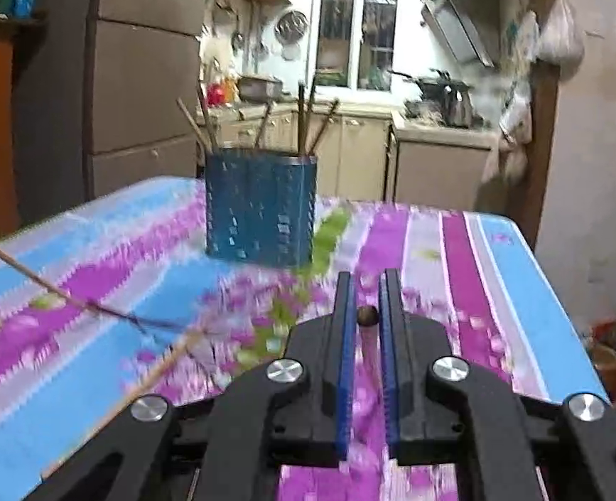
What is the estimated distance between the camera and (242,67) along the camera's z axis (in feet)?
11.309

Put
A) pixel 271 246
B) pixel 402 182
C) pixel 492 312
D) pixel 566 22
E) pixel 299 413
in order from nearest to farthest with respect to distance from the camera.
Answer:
pixel 299 413 < pixel 492 312 < pixel 271 246 < pixel 566 22 < pixel 402 182

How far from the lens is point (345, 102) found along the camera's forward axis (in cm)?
336.7

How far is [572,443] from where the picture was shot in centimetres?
6.0

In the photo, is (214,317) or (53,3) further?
(53,3)

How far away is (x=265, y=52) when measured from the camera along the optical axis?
139.62 inches

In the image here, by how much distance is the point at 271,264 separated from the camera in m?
0.568

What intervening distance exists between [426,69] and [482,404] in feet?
12.426

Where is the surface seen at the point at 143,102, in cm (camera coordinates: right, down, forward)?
(-50.9, -42.4, 120.0)

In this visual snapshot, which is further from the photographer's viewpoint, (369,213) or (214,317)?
(369,213)

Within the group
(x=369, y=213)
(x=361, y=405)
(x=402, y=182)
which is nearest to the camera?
(x=361, y=405)

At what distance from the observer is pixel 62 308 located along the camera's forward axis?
0.430 metres

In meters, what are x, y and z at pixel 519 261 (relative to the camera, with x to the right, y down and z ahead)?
(0.316, 0.025, 0.606)

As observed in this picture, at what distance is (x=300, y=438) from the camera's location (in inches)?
2.84

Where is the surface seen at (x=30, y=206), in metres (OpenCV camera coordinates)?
(-0.861, -0.096, 1.145)

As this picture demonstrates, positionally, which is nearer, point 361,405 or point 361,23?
point 361,405

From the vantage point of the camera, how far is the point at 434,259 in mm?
607

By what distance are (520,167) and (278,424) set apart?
1.723m

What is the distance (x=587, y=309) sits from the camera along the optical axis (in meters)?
1.645

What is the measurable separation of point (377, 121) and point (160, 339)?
3062 millimetres

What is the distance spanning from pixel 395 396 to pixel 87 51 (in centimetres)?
118.1

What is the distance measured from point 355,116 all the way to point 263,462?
3.362m

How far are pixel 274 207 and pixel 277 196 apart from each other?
0.048 feet
